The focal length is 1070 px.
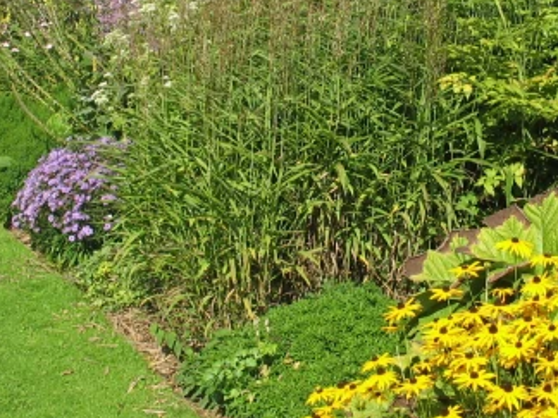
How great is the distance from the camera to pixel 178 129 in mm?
4934

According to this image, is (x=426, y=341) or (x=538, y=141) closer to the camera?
(x=426, y=341)

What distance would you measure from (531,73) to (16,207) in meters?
3.45

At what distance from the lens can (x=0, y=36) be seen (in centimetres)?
934

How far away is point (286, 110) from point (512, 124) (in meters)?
1.12

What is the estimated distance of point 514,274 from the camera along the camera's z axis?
3.72 metres

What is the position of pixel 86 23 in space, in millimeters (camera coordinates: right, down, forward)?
(-1429, -1389, 7983)

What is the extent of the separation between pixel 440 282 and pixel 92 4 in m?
5.02

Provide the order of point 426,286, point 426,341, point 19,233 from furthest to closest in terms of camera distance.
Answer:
point 19,233 → point 426,286 → point 426,341

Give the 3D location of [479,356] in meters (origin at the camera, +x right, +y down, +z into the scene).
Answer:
(0.54, 0.40, 2.89)

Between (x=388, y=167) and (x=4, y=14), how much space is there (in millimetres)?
5735

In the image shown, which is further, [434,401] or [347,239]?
[347,239]

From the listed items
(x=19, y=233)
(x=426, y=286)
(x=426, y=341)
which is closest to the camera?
(x=426, y=341)

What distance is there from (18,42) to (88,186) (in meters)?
2.96

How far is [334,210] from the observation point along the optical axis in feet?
15.7

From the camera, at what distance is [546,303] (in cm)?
287

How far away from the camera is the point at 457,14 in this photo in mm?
5447

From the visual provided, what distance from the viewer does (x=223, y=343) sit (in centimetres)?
460

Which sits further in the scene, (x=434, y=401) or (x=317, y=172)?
(x=317, y=172)

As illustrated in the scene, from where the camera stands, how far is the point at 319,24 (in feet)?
16.2

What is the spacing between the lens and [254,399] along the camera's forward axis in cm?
416

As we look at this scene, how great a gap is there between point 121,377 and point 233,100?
1.34m

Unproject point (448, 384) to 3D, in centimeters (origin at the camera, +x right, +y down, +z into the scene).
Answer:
(52, 53, 327)
